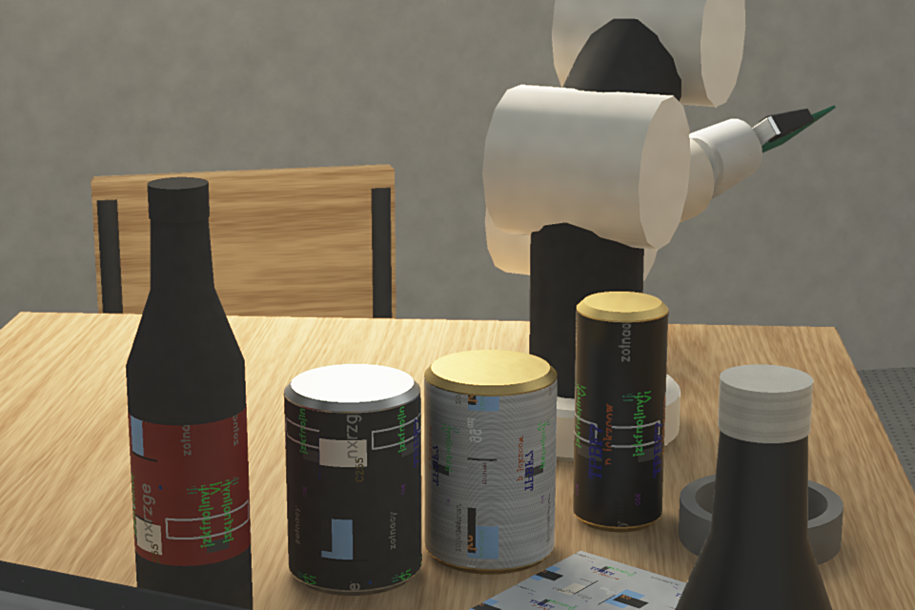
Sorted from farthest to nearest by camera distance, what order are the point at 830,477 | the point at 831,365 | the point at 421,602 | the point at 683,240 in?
1. the point at 683,240
2. the point at 831,365
3. the point at 830,477
4. the point at 421,602

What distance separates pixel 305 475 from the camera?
0.962 m

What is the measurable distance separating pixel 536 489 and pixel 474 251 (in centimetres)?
317.3

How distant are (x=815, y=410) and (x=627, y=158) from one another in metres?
0.269

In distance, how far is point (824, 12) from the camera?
4190 millimetres

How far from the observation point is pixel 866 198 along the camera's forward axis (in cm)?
433.5

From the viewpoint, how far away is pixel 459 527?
3.264 feet

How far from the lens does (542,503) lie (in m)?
1.001

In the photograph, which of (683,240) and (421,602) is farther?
(683,240)

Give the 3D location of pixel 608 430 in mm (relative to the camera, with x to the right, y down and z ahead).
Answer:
(87, 72, 1041)

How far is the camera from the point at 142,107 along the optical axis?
3914 millimetres

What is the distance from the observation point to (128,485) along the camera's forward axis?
1133 millimetres

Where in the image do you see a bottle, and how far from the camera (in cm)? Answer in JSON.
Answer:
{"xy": [188, 415], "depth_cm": 89.4}

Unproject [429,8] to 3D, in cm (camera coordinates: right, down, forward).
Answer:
(-6.2, -65.5, 399.0)

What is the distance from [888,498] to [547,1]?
3.038 meters

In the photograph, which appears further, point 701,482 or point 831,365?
point 831,365

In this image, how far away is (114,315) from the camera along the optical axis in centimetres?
151.1

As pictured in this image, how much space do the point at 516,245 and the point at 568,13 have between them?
20.2 centimetres
